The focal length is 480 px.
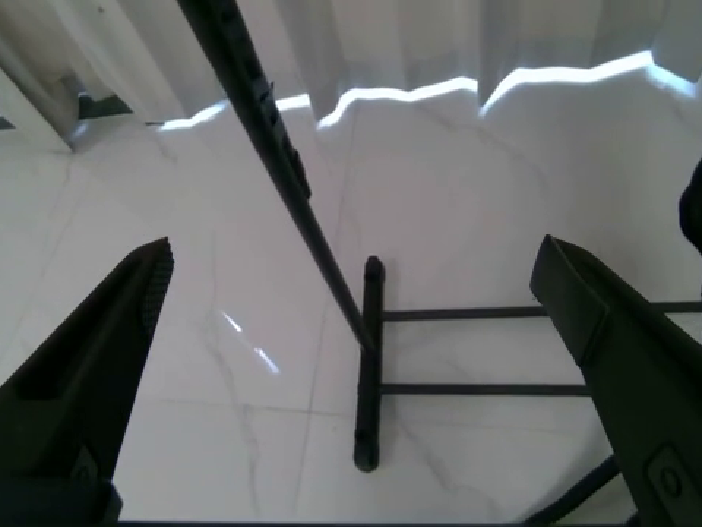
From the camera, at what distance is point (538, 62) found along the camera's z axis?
1218 millimetres

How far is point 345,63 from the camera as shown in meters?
1.269

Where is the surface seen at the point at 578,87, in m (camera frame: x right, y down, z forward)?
(0.532, -0.415, 1.157)

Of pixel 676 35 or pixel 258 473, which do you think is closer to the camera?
pixel 258 473

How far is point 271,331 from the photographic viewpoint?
0.977 m

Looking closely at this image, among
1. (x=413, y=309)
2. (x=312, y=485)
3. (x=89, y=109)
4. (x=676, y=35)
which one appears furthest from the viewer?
(x=89, y=109)

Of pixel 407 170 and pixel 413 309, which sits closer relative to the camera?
pixel 413 309

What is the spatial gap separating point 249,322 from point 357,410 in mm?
312

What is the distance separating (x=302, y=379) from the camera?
0.909m

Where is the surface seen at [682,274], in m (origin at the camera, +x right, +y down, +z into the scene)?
(0.580, 0.020, 0.875)

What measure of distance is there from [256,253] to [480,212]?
50.4cm

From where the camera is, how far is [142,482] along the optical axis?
2.813 ft

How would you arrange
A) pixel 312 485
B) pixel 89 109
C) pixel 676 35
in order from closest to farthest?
pixel 312 485 < pixel 676 35 < pixel 89 109

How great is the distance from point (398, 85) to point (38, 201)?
3.618 feet

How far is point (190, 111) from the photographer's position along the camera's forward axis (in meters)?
1.400

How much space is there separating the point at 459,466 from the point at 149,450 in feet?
1.891

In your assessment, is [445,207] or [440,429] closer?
[440,429]

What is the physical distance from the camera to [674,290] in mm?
862

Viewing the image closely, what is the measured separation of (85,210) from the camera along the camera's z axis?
129.1 cm

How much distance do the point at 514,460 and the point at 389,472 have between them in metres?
0.198

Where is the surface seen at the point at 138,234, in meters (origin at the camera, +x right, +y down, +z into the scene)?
(-0.555, -0.073, 1.196)

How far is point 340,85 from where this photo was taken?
128.9cm

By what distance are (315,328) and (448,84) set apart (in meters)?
0.738
